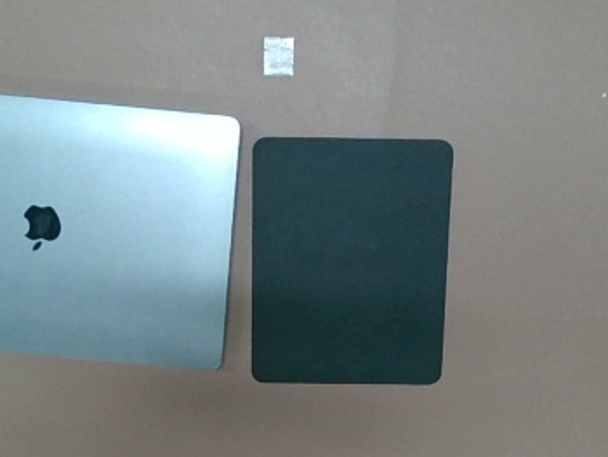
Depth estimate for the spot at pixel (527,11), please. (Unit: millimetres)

It's roughly 547 mm from the lens.

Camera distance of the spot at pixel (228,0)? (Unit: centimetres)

Approximately 53.8 cm.

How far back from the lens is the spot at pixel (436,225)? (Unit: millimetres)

Depth: 562 mm.

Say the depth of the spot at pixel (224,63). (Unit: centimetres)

Roughly 54.3 cm from the viewpoint.

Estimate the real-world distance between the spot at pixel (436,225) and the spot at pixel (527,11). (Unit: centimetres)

They're about 18.3 cm apart.

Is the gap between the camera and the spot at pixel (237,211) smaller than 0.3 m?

No

